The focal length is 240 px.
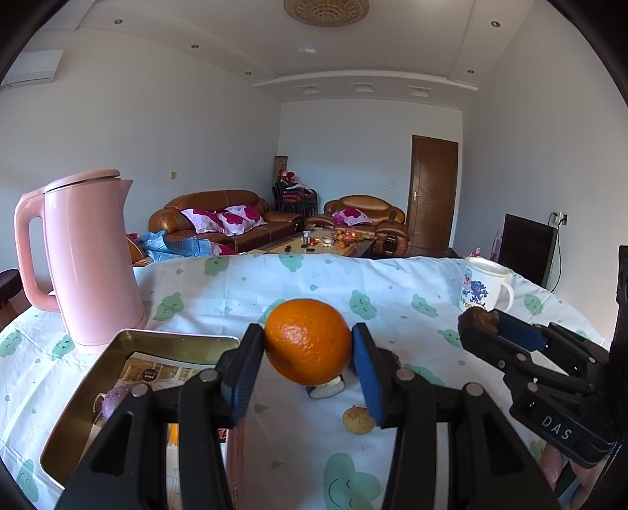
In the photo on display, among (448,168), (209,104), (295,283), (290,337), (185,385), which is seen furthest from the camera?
(448,168)

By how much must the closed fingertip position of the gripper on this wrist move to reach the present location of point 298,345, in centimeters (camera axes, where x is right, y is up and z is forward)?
(-0.4, 0.0, -2.7)

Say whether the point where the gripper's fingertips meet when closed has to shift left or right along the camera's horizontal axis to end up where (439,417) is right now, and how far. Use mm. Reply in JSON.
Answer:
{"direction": "right", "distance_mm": 45}

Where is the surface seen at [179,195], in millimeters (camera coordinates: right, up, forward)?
(-1577, 909, 2578)

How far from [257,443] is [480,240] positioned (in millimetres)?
3630

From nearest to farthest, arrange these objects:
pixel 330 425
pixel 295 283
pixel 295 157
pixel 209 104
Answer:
pixel 330 425 → pixel 295 283 → pixel 209 104 → pixel 295 157

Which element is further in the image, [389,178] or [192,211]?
[389,178]

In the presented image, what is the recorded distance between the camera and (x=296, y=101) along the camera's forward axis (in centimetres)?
398.7

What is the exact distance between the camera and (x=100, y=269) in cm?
21.2

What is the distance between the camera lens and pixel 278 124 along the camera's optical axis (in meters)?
4.225

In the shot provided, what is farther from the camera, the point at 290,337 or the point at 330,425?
the point at 330,425

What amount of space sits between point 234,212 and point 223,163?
3.212 ft

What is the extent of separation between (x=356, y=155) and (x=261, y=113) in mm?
1924

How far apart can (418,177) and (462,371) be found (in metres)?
4.322

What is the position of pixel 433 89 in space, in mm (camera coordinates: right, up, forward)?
(2023, 2860, 2630)

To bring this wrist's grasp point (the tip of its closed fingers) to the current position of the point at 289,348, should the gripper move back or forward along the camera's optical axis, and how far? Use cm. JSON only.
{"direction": "back", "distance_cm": 2.6}

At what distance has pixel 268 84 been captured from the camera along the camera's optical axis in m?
3.207

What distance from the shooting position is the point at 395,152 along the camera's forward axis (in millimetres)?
3742

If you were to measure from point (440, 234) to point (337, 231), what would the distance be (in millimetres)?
2669

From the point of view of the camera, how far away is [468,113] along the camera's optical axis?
2741mm

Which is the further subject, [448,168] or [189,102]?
[448,168]

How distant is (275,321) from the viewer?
0.367ft

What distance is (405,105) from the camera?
11.094ft

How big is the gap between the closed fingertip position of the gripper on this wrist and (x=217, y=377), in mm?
65

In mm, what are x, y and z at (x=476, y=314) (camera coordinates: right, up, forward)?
(120, -32, 137)

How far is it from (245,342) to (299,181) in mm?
4701

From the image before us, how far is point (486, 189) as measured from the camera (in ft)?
8.309
